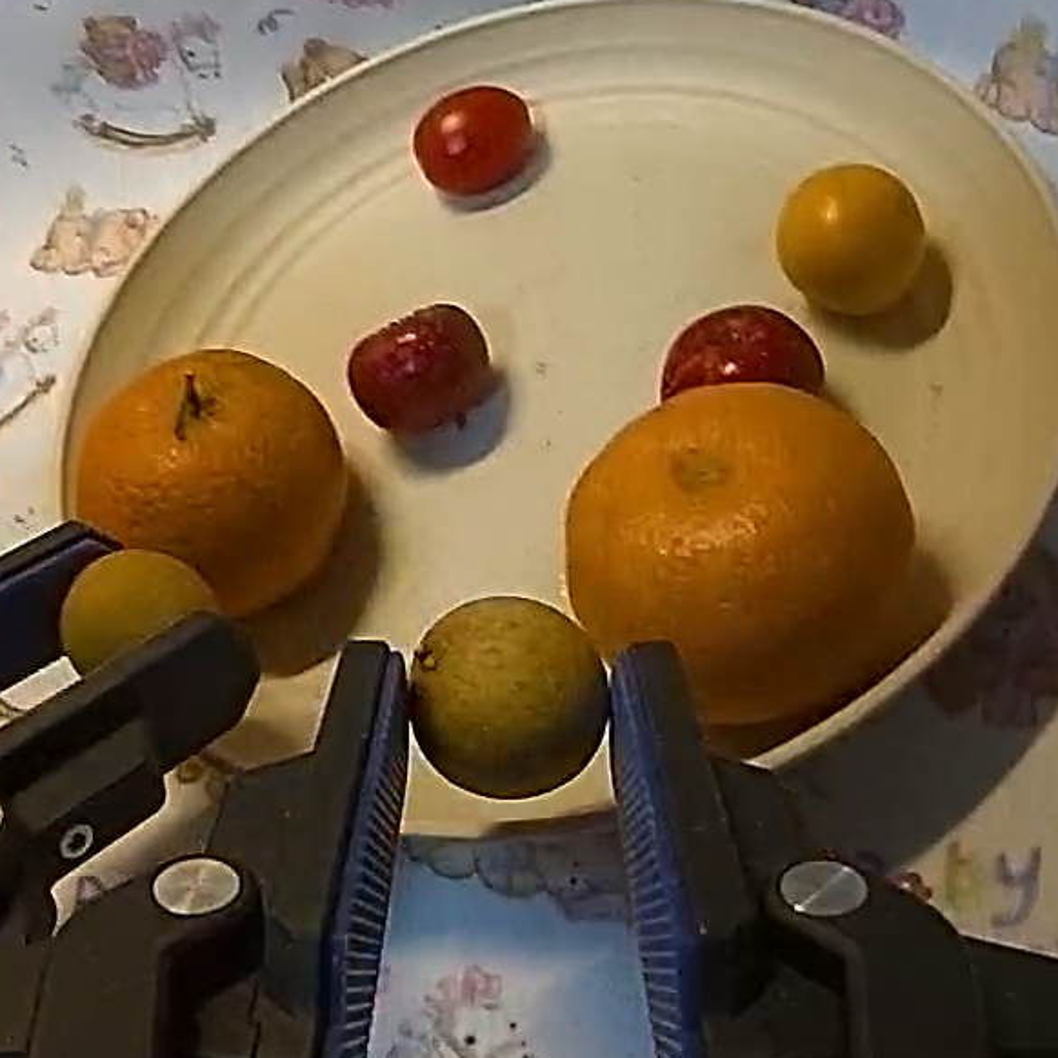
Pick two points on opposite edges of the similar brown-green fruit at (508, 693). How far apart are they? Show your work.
Physical size ≈ 2.3 cm
Edge pixels: (500, 597), (517, 800)
Size in pixels = √((517 - 500)² + (800 - 597)²) = 204 px
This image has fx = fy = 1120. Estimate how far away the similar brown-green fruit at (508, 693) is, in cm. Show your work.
Depth = focal length × physical size / size in pixels = 1120 × 2.3 / 204 = 12.6 cm
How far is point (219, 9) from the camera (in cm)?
26.8
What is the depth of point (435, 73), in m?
0.262
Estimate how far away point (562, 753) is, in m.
0.118
